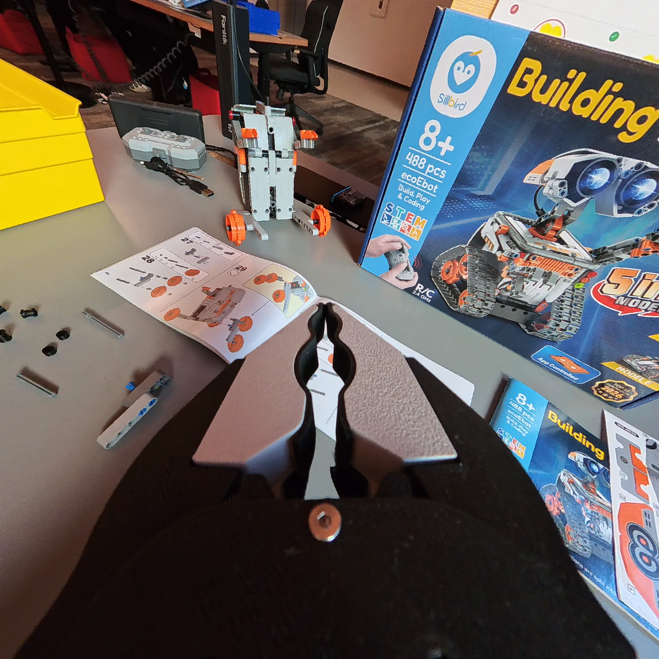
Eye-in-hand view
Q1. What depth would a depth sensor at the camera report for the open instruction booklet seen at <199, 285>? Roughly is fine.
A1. 280 mm

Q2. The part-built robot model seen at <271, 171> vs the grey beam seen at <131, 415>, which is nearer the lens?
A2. the grey beam

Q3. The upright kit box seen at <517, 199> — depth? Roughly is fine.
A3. 227 mm

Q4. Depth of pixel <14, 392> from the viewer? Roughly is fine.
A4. 191 mm

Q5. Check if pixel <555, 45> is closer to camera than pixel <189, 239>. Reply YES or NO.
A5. YES

